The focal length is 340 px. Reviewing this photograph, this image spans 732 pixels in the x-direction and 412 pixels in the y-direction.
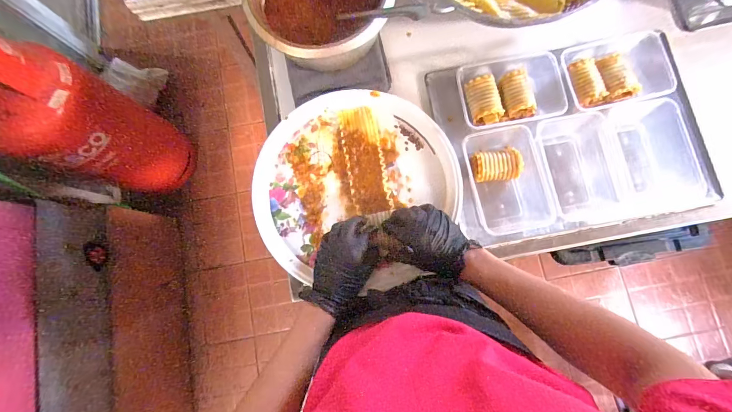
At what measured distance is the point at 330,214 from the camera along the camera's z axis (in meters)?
0.596

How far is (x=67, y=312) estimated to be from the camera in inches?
34.40

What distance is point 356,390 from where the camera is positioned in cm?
29.0

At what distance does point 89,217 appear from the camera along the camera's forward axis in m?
1.017

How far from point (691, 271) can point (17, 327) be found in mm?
2186

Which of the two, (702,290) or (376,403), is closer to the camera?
(376,403)

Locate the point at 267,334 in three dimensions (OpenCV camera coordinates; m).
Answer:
(-0.419, 0.544, 1.430)

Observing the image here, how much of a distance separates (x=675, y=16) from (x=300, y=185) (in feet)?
2.565

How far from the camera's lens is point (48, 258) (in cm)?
86.3

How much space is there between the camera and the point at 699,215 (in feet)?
1.905

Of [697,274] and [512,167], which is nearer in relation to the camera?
[512,167]

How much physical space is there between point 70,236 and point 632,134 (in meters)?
1.364

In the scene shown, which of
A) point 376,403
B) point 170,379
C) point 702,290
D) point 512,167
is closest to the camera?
point 376,403

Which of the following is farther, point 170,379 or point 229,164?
point 229,164

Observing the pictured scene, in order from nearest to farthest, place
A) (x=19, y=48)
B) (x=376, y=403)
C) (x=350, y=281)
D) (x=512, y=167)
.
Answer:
1. (x=376, y=403)
2. (x=350, y=281)
3. (x=512, y=167)
4. (x=19, y=48)

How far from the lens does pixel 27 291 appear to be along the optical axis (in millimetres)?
798

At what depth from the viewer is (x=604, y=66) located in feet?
1.973

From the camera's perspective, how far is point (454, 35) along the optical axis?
0.659 m

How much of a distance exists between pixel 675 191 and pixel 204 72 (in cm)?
166.0

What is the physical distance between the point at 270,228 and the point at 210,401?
42.56 inches

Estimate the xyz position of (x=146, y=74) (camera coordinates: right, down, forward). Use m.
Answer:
(-0.945, -0.564, 1.446)

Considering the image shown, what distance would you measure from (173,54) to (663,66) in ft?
5.644

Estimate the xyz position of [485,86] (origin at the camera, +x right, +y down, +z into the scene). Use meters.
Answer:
(0.211, -0.210, 0.594)
